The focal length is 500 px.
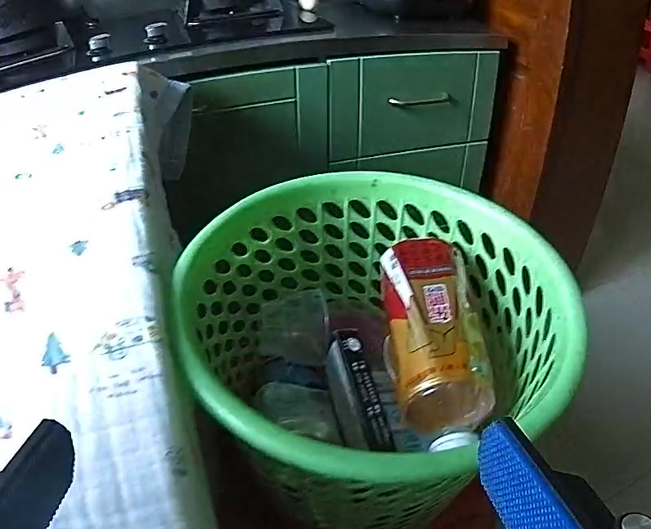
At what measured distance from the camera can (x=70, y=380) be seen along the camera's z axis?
219 mm

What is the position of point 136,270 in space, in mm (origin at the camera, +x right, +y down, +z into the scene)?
(-112, 3, 286)

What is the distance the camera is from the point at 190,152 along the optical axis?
2.689 feet

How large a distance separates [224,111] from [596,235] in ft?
4.797

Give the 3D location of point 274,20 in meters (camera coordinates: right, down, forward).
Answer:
(-0.091, -0.481, 0.907)

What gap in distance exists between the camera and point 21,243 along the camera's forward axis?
1.016 feet

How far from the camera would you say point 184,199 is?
0.870 m

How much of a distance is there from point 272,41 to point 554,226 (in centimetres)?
76.8

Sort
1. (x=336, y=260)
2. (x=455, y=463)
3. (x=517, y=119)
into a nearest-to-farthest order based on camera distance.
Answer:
(x=455, y=463) < (x=336, y=260) < (x=517, y=119)

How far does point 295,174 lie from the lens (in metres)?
0.927

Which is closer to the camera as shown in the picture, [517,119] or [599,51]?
[599,51]

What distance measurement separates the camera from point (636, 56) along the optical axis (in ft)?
2.907

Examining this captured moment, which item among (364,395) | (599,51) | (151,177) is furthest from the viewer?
(599,51)

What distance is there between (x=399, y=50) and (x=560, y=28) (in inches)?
12.67

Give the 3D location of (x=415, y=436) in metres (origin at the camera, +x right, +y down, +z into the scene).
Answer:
(0.061, 0.112, 0.315)

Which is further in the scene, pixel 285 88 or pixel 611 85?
pixel 611 85

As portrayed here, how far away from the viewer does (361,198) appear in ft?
1.339

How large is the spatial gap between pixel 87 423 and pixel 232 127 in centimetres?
69.4

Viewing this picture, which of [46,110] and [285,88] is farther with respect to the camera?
[285,88]

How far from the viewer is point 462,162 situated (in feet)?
3.463

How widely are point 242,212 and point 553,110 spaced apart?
0.794m

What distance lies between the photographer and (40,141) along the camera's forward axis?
0.449m

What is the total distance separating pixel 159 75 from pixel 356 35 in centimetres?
35.0
